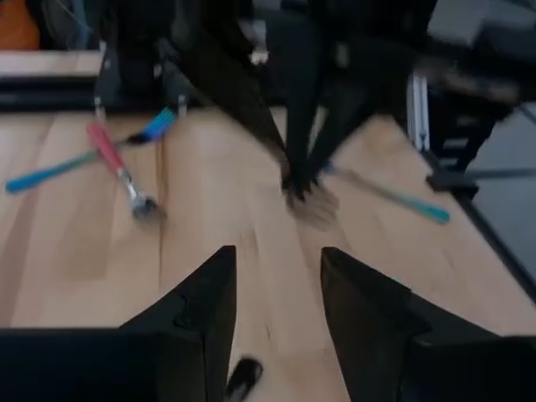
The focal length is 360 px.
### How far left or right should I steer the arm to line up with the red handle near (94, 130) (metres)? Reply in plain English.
The side offset from the fingertips to the red handle near (94, 130) works out to 0.211 m to the left.

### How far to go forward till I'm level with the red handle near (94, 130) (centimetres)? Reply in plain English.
In the pointing direction, the distance still to close between the jaws and the red handle near (94, 130) is 35.5 cm.

